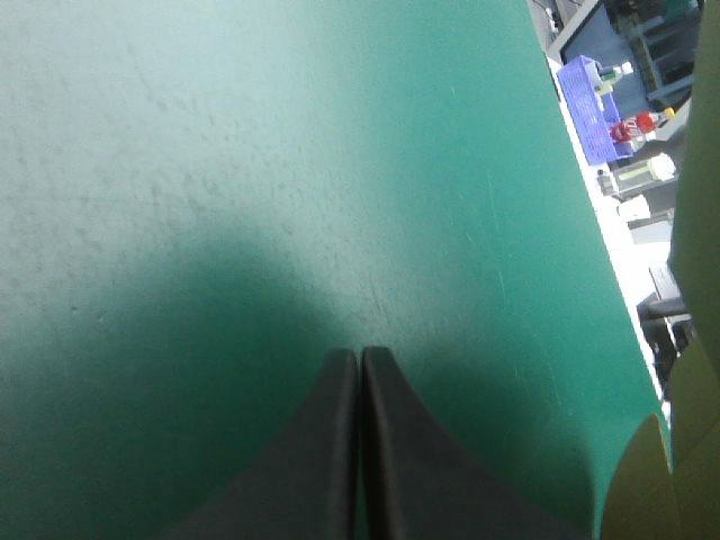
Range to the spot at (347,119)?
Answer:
About 40.5 cm.
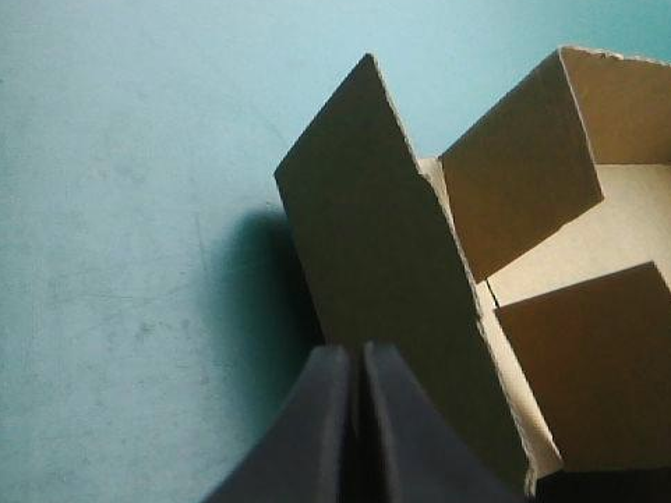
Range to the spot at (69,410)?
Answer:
About 29.2 cm.
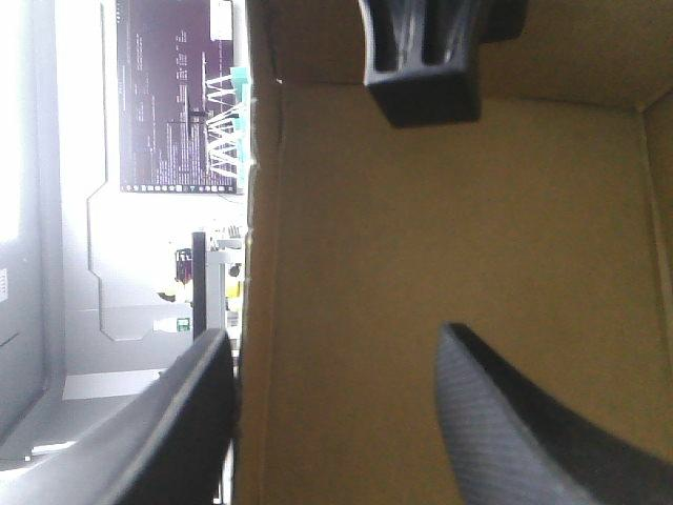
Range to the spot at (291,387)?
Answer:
About 17.1 cm.
